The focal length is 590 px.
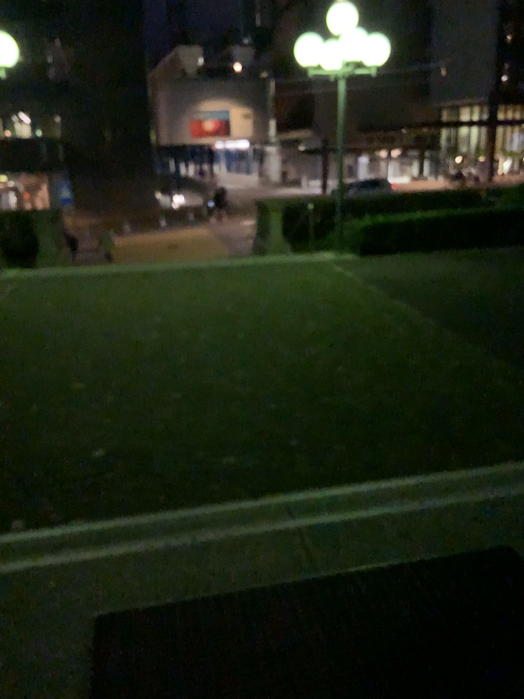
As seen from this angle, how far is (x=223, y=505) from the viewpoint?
281 centimetres

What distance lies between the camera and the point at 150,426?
14.3 feet

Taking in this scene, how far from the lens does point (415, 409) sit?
14.6 ft

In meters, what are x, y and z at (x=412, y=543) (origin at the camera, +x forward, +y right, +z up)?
(2.31, 0.59, -0.78)

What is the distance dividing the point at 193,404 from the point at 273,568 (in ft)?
8.61

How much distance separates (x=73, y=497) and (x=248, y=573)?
1.64 meters

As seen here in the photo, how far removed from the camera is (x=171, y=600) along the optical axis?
6.72 ft

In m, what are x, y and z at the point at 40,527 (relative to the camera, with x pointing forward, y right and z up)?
(3.11, -1.15, -0.97)

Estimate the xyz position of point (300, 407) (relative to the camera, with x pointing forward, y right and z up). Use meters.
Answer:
(4.62, 0.31, -0.51)

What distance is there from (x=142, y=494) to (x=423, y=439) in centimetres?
189

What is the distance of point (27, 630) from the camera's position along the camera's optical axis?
1948mm

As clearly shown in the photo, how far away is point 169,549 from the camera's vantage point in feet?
7.66

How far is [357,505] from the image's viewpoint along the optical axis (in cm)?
264

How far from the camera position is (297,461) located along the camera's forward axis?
379 cm

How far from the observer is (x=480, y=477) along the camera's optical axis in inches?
111
